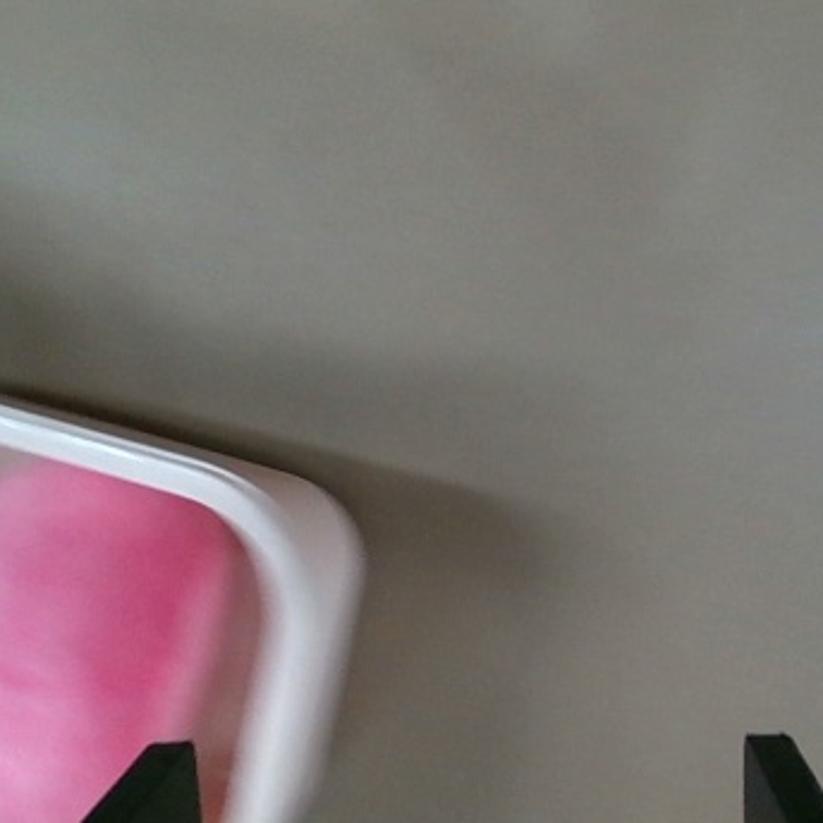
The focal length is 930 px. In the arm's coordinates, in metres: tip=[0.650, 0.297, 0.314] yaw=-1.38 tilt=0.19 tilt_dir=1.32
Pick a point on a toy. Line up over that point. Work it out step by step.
Toy: at (32, 642)
Spot straight below the gripper: (613, 513)
Gap right in the image: about -0.245 m
Gap up in the image: about -0.044 m
Image right, in the arm's axes = (cos(yaw), sin(yaw)) = (cos(-1.38), sin(-1.38)) = (0.190, -0.982)
Image up, in the arm's axes = (-sin(yaw), cos(yaw)) = (0.982, 0.190)
Move = gap right * image right + gap up * image up = -0.245 * (0.190, -0.982) + (-0.044) * (0.982, 0.190) = (-0.090, 0.232) m
Target = tip + move = (0.650, 0.297) + (-0.090, 0.232) = (0.560, 0.529) m
Length of the move = sqrt((-0.090)^2 + 0.232^2) = 0.249 m
Lined up before moving (within 0.02 m)? 0.249 >= 0.02, so no
